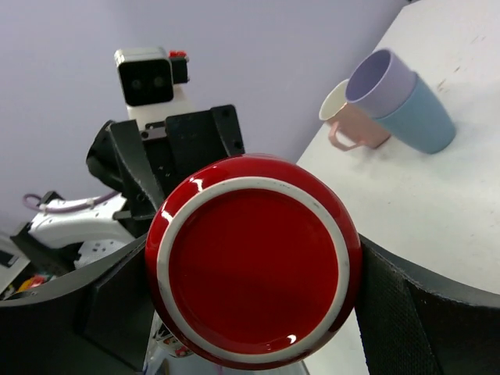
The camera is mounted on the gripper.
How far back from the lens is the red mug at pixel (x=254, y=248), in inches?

4.2 in.

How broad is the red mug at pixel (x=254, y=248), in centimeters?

7.6 cm.

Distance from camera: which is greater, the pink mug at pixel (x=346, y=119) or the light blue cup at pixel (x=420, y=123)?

The pink mug.

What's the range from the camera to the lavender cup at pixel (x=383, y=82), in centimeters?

35.6 cm.

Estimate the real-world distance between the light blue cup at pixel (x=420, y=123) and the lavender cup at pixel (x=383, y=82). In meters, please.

0.082 m.

